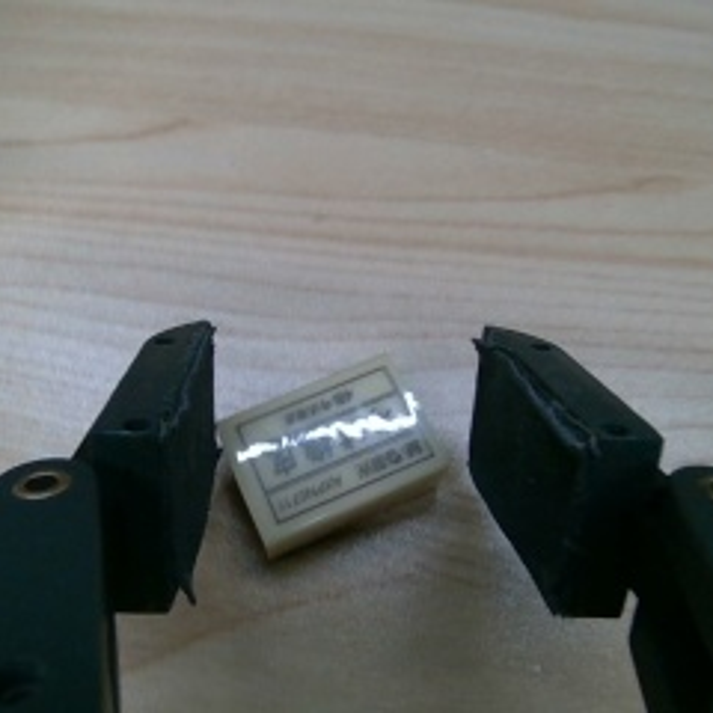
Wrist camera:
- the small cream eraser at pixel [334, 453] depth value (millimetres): 105
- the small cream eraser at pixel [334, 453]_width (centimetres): 2
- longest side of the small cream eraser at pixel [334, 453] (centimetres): 3
